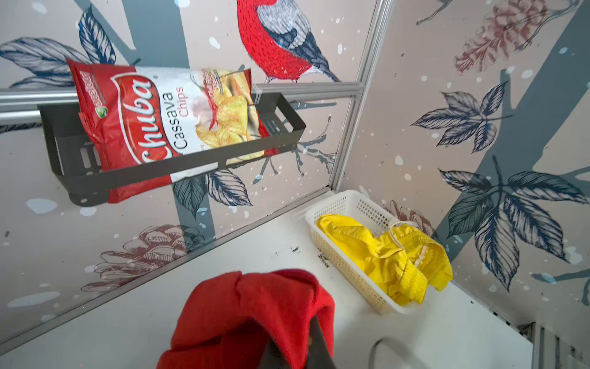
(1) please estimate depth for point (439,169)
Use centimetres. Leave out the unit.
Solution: 64.8
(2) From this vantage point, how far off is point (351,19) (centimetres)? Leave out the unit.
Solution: 60.9
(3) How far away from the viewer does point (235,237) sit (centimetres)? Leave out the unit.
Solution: 68.2
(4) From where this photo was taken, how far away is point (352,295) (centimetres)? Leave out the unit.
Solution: 56.8
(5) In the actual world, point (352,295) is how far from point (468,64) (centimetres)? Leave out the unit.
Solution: 64.3
